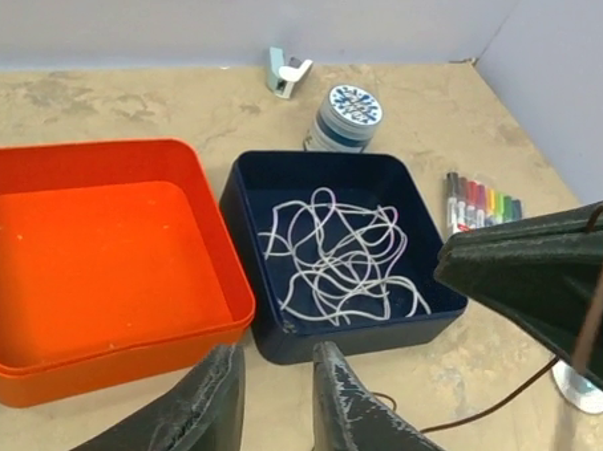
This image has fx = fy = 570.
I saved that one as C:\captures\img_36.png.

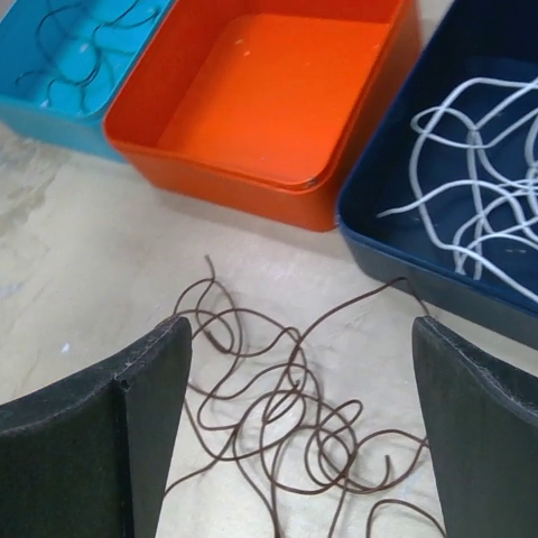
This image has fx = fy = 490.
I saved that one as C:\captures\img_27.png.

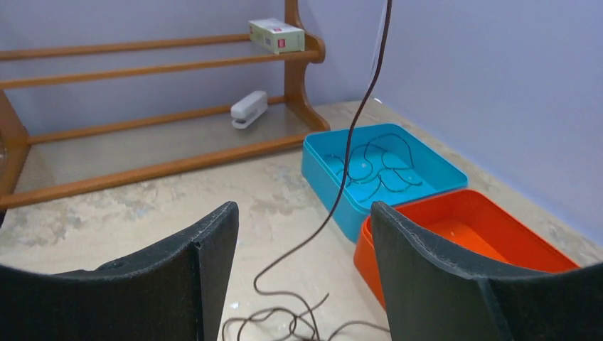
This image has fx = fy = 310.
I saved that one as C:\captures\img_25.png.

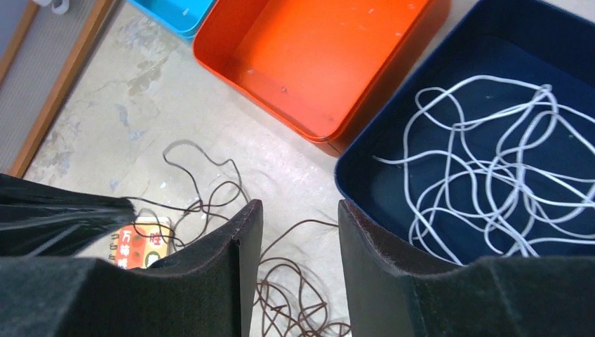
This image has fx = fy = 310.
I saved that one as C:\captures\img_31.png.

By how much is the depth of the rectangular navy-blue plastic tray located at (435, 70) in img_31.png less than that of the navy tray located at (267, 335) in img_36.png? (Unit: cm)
20.2 cm
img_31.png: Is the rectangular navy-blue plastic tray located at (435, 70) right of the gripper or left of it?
right
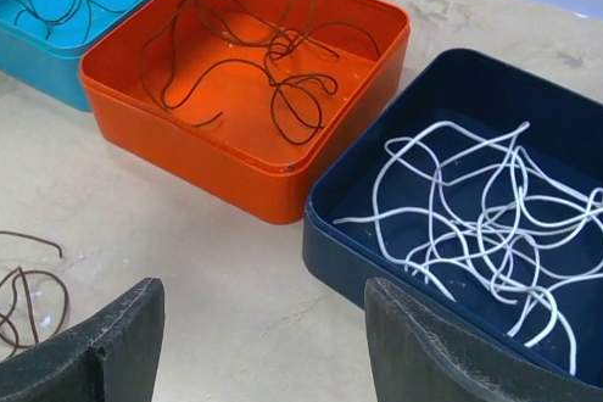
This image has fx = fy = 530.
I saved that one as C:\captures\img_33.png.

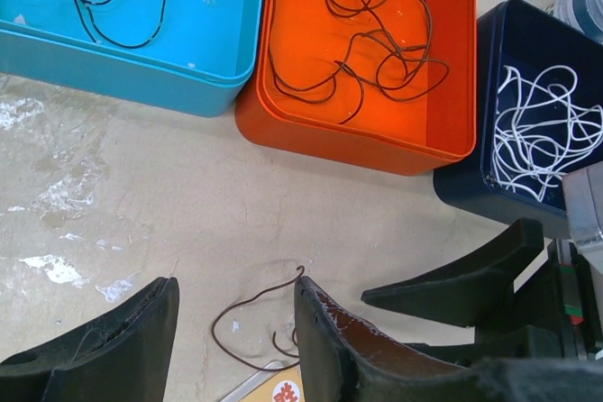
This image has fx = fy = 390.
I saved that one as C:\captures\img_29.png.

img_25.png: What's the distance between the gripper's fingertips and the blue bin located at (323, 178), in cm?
~28.1 cm
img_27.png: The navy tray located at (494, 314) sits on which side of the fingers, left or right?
right
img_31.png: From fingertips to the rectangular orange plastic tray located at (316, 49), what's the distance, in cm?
~21.9 cm
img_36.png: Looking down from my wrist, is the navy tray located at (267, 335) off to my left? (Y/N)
Y
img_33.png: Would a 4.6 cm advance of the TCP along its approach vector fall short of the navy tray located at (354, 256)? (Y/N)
Y
